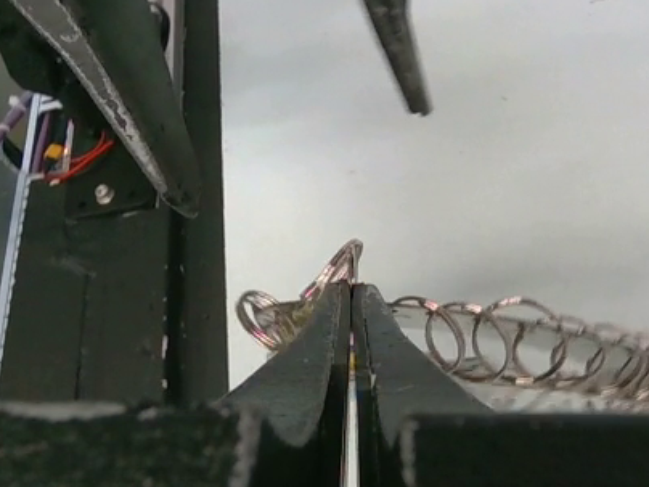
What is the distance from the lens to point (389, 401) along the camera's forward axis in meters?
0.08

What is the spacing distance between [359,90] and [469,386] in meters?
0.24

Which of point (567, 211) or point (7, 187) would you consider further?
point (7, 187)

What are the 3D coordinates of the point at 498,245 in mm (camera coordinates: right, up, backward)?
(113, -1, -402)

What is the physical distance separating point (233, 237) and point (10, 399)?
0.18 meters

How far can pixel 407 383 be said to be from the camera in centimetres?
8.7

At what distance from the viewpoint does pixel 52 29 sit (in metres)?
0.14

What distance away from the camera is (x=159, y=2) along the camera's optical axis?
56.6 centimetres

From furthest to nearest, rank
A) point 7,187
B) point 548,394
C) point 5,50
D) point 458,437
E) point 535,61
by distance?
1. point 7,187
2. point 535,61
3. point 5,50
4. point 548,394
5. point 458,437

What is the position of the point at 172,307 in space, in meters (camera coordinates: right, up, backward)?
(-0.102, -0.043, -0.432)

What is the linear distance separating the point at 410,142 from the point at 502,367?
172mm

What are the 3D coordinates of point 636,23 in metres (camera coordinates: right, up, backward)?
(0.234, 0.165, -0.452)

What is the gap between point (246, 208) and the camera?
0.46m

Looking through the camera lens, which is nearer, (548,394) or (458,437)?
(458,437)

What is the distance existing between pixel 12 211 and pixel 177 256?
14.8cm

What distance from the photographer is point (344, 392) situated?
0.09 m

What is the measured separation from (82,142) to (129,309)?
15.4 centimetres

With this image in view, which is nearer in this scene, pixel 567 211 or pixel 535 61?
pixel 567 211

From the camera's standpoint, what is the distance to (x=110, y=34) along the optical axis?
5.57 inches

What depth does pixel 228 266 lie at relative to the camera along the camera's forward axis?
0.44 m

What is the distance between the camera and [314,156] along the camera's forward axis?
0.46 meters

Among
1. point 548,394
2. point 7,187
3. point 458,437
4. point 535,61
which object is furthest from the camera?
point 7,187

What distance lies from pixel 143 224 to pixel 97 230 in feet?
0.12
